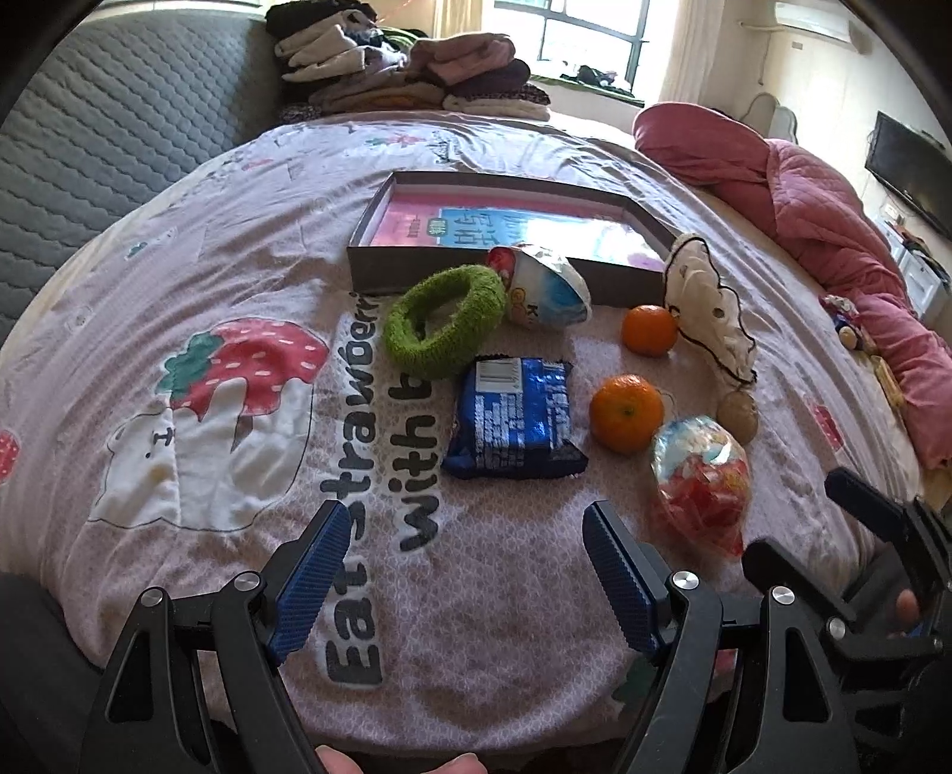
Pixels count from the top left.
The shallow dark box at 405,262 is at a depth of 23.4 centimetres.
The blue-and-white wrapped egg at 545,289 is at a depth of 18.9 centimetres.
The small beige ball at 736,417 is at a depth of 17.7 centimetres.
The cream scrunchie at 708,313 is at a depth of 18.1 centimetres.
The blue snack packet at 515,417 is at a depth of 16.3 centimetres.
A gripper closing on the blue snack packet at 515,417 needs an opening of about 5.2 centimetres.
